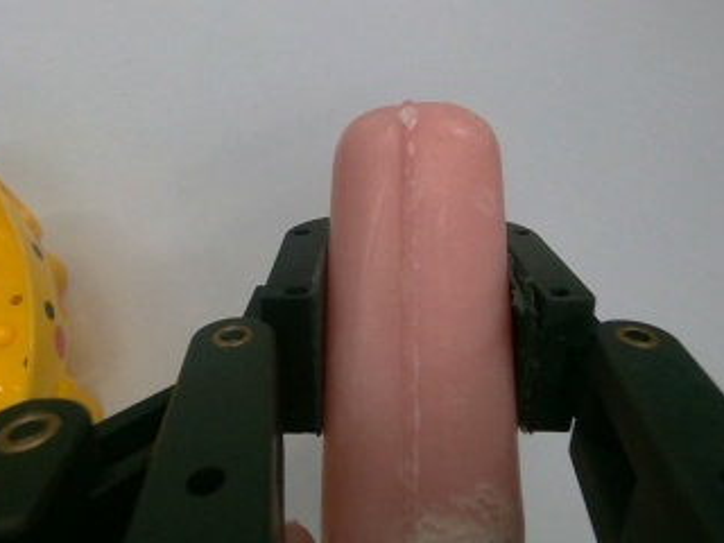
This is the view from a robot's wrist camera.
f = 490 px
Query: At what distance from the camera does the point at x=537, y=30 appear?
A. 470 millimeters B. 803 millimeters C. 275 millimeters D. 161 millimeters
Result: C
Query: What's the distance from my viewpoint to the point at x=388, y=66?
A. 148 millimeters B. 450 millimeters C. 258 millimeters
Result: C
Query: farther from camera: the point at x=623, y=433 than the point at x=308, y=494?
A. Yes B. No
Result: B
Query: Could you estimate how far the point at x=632, y=297 is from the camera?
A. 213 millimeters B. 344 millimeters C. 554 millimeters
Result: A
Query: Measure the point at x=632, y=297 to the point at x=537, y=30, straight line.
A. 91 millimeters B. 162 millimeters
Result: B
Query: How far from the camera would you say the point at x=356, y=415 is?
A. 169 millimeters B. 79 millimeters
Result: B
Query: Give me the range from the camera to the point at x=202, y=231.
A. 420 millimeters B. 213 millimeters C. 299 millimeters
Result: B
